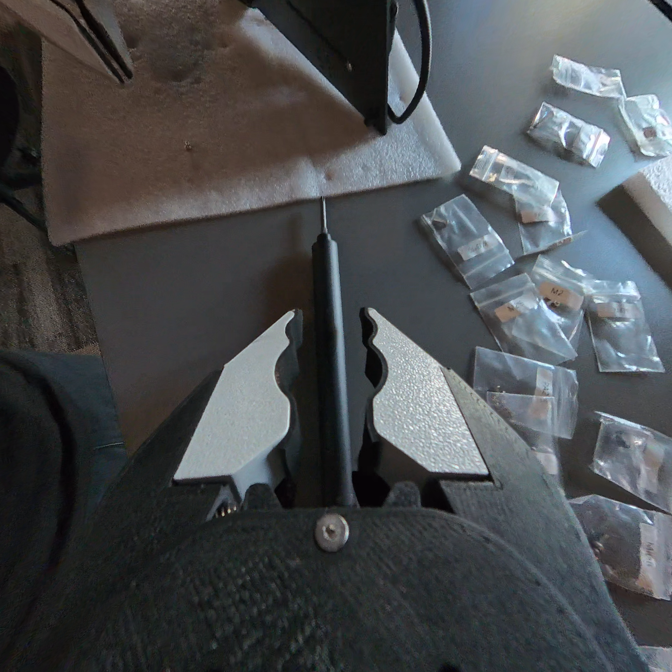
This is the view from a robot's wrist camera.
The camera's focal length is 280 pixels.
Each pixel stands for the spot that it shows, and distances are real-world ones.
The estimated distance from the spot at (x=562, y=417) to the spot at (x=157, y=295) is 252 mm.
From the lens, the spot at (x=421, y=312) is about 181 mm away.
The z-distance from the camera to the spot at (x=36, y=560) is 234 mm.
